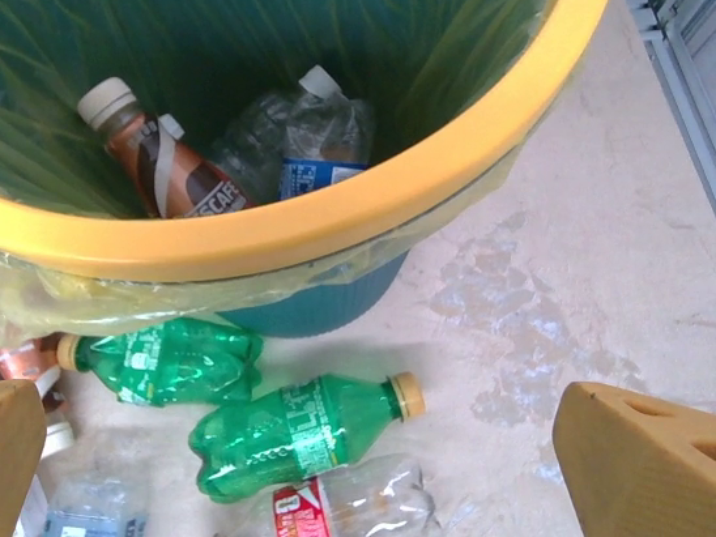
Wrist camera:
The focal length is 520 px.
1. Coming at the white cap at (110, 96) from the same side as the bottle at (295, 433): is that the left or right in the camera image?
Right.
2. If the items were listed from top to bottom as they appear in the image, would the bottle at (295, 433) come after the white cap at (110, 96)?
Yes.
3. Which direction word would mislead someone about where the bottle at (295, 433) is relative to the white cap at (110, 96), left or right?
Left.
